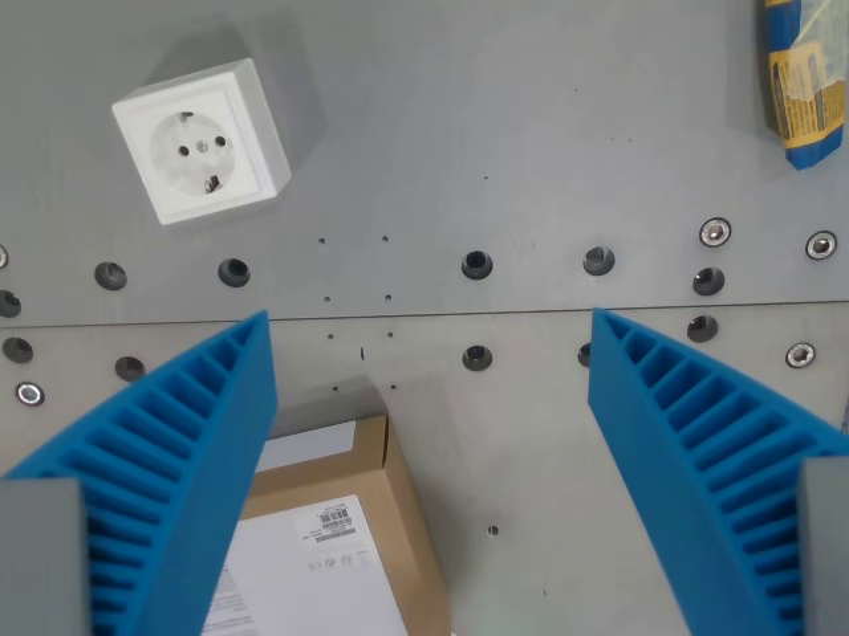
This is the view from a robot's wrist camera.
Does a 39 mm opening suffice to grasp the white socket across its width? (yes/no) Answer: no
